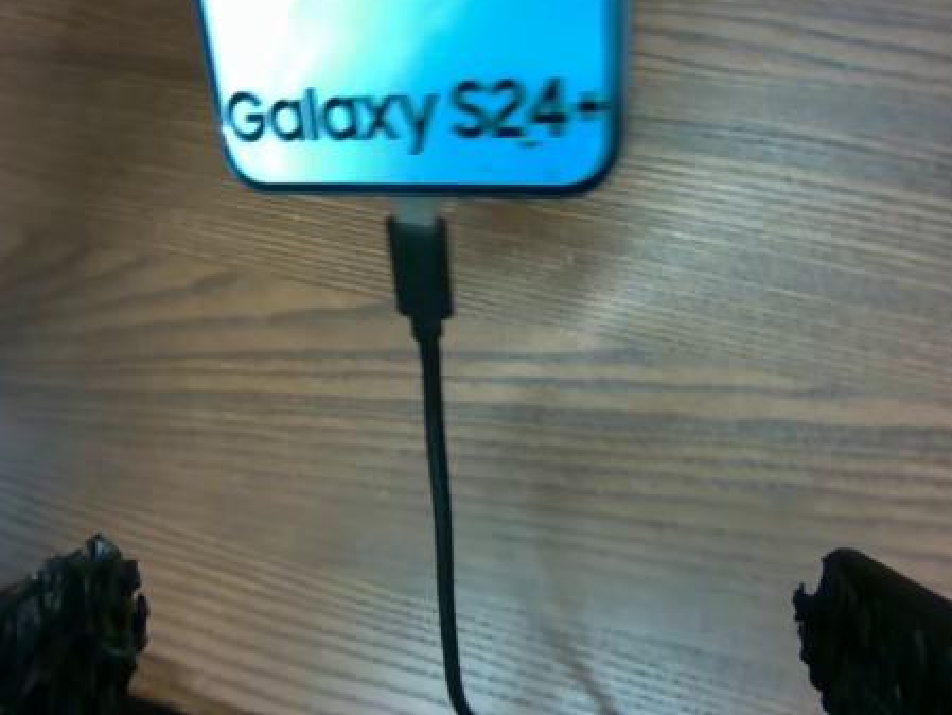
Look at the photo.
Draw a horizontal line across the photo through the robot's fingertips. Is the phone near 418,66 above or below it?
above

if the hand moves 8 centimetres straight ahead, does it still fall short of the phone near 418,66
no

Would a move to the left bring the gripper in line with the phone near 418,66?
yes

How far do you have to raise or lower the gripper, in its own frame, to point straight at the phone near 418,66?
up by 6.4 centimetres

